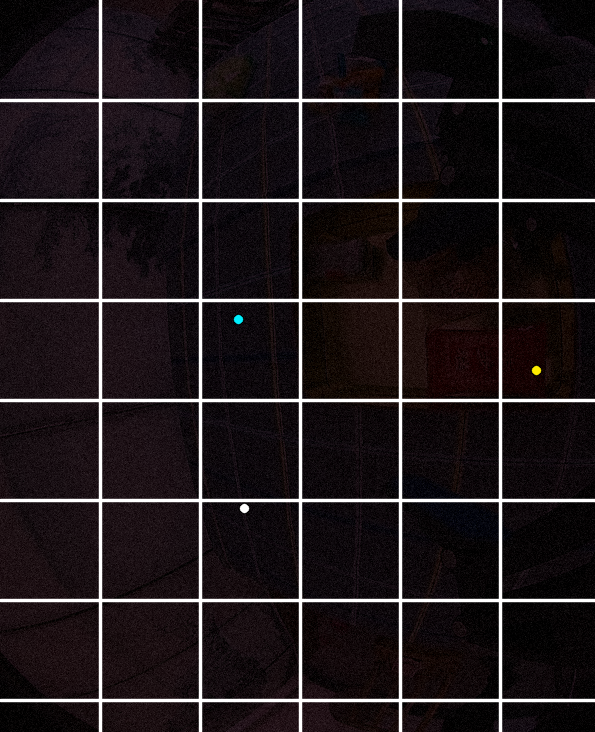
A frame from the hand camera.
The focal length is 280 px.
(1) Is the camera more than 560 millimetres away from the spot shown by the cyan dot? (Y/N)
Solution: N
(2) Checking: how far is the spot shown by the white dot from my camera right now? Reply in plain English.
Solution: The camera is separated from the spot shown by the white dot by 428 millimetres.
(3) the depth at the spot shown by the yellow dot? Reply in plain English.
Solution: The image puts the spot shown by the yellow dot at a depth of 169 millimetres.
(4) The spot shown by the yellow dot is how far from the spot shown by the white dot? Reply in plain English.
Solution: The spot shown by the white dot and the spot shown by the yellow dot sit about 455 millimetres from each other.
